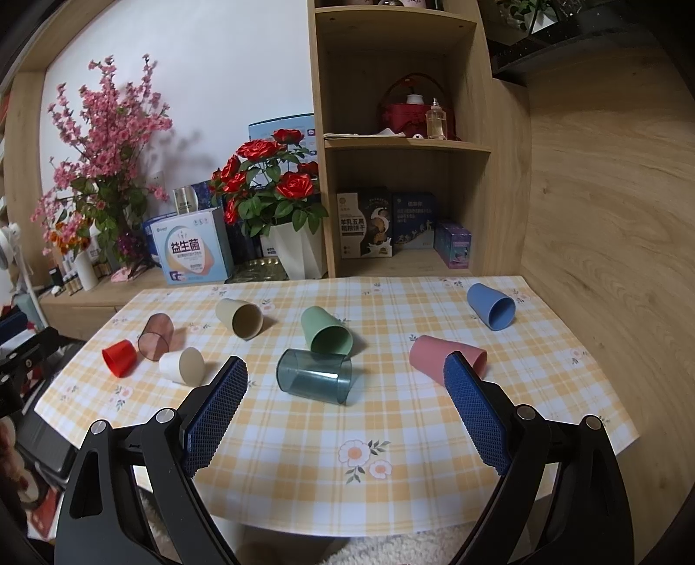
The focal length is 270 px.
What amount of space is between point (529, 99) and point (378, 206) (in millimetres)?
582

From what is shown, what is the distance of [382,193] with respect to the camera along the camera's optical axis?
31.74 inches

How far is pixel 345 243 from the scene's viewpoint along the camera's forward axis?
34.64 inches

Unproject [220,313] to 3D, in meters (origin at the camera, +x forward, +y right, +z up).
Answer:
(0.518, -0.254, -0.052)

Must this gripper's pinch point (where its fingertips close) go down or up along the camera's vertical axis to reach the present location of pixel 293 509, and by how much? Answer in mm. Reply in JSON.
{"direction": "down", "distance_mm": 205}

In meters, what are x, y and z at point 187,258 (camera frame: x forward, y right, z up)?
(0.797, -0.524, 0.102)

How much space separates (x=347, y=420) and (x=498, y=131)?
0.705 meters

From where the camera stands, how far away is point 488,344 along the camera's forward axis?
436mm

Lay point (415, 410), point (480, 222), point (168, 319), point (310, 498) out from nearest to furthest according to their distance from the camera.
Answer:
point (310, 498) → point (415, 410) → point (168, 319) → point (480, 222)

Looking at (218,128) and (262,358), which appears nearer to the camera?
(262,358)

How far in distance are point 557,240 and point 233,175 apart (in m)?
0.797

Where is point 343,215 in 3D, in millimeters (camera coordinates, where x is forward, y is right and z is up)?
(837, 1, 234)

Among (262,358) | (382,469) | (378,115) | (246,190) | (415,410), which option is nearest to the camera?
(382,469)

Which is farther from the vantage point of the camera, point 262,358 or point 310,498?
point 262,358

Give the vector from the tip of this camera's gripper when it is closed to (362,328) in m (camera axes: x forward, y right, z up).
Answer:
(0.390, 0.037, -0.041)

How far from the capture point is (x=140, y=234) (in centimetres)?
95.9

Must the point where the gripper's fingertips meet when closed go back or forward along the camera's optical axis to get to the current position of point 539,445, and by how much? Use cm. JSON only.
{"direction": "back", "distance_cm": 7.7}

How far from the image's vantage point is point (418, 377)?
0.391 metres

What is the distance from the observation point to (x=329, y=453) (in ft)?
0.938

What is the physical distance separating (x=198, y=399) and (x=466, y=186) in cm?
85.0

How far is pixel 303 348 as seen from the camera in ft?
1.550

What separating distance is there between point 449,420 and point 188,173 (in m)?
1.218

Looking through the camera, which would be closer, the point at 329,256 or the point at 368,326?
the point at 368,326

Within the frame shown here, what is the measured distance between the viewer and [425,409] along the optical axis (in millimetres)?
335

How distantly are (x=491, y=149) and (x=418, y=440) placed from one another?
0.646 meters

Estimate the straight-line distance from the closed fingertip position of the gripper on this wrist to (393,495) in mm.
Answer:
222

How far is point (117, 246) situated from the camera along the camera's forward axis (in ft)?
2.965
